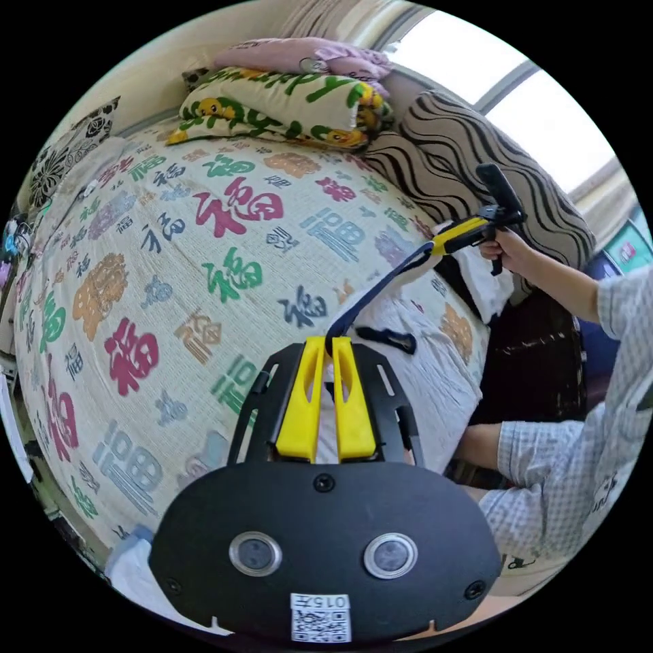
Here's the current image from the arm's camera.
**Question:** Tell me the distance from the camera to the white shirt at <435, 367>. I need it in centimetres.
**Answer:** 39.1

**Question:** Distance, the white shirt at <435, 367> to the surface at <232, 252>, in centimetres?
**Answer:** 48.2

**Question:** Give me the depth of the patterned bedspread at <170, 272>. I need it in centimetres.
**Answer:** 25.6

